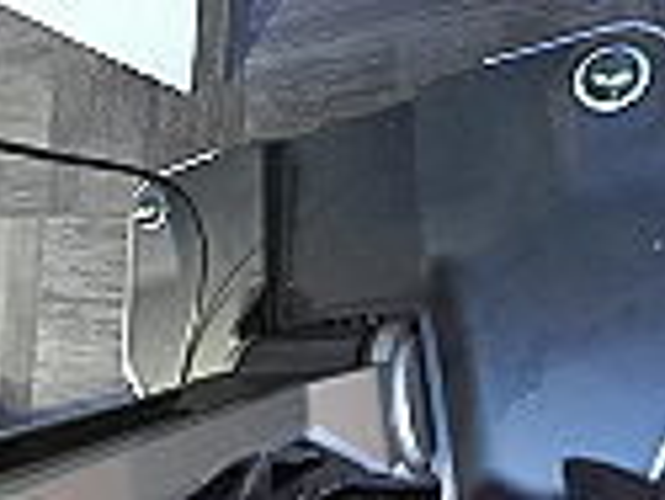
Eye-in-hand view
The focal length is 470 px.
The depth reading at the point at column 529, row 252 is 0.391 meters.
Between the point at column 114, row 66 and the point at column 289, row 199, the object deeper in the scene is the point at column 114, row 66.
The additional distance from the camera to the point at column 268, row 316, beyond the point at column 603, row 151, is 0.139 meters.
